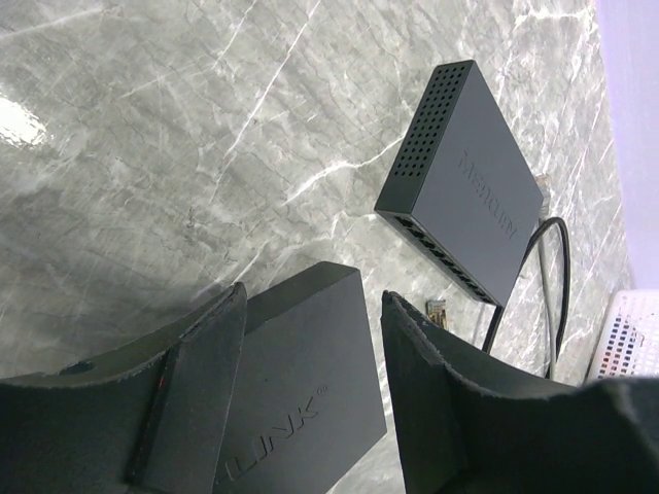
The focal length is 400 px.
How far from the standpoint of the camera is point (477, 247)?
0.264 metres

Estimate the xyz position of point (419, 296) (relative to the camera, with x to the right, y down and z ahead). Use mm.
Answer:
(62, 32, 273)

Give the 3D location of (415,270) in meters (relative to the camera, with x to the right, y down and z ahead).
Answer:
(0.057, 0.013, 0.264)

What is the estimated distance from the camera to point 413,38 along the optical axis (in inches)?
8.82

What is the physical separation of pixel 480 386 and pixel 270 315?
10.4cm

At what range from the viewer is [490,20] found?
0.910 feet

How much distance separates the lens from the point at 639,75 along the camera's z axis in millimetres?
460

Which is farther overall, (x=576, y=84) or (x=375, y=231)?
(x=576, y=84)

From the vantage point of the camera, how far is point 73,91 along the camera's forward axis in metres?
0.121

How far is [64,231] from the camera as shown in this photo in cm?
12.5

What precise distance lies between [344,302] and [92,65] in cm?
12.7

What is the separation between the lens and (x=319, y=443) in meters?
0.182

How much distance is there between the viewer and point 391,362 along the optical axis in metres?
0.127

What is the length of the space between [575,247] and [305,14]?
47.3 cm

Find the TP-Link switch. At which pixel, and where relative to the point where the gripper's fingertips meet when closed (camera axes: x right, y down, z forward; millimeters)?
(299, 380), offset (-6, 37, 20)

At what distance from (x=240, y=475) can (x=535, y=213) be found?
0.289m

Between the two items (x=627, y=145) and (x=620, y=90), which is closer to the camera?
(x=620, y=90)
